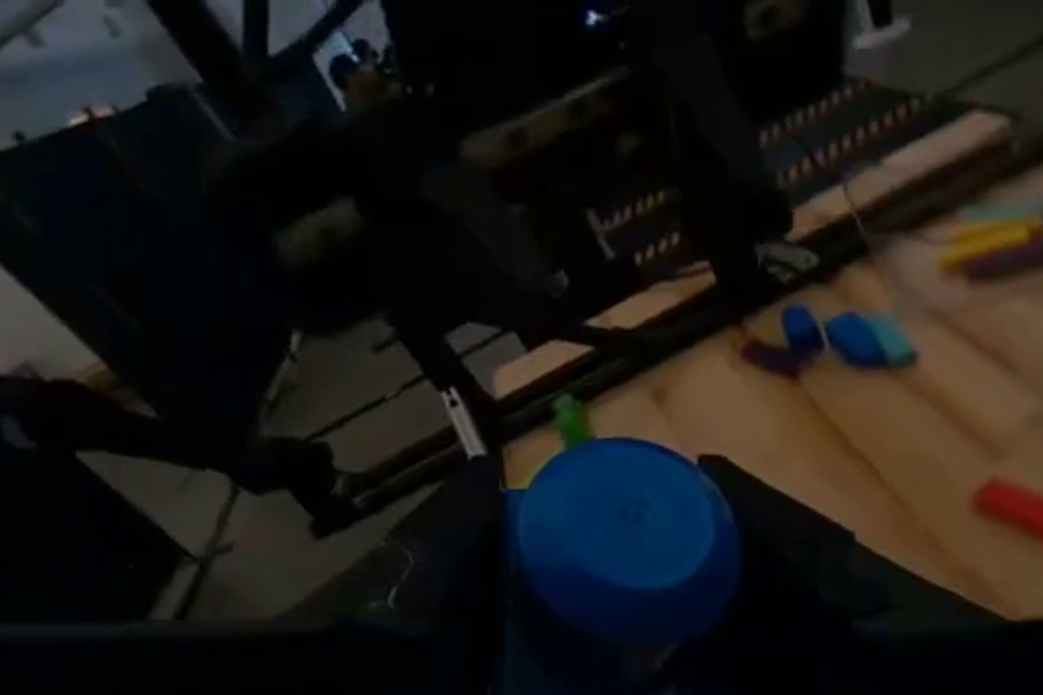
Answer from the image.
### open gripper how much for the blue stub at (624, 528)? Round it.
It measures about 0.03 metres.

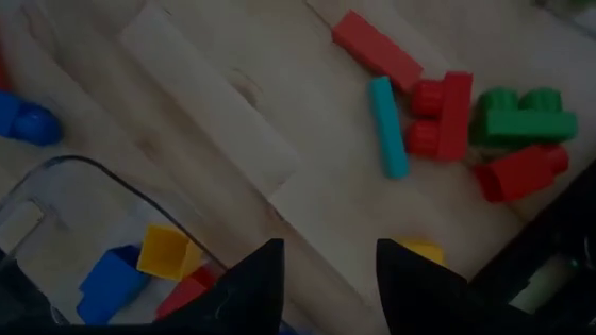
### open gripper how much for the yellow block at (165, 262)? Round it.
It measures about 0.04 metres.

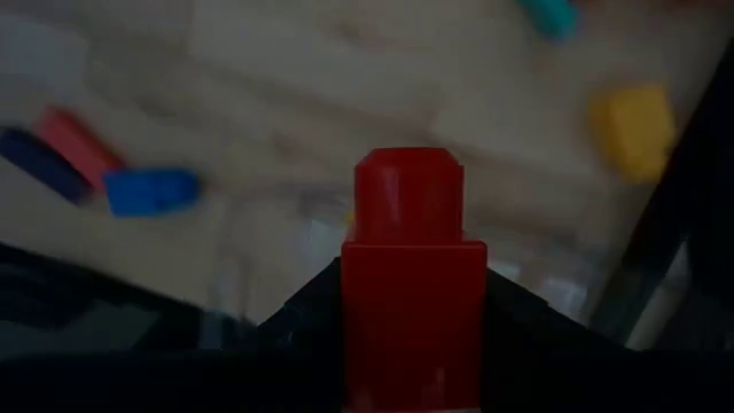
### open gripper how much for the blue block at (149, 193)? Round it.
It measures about 0.03 metres.

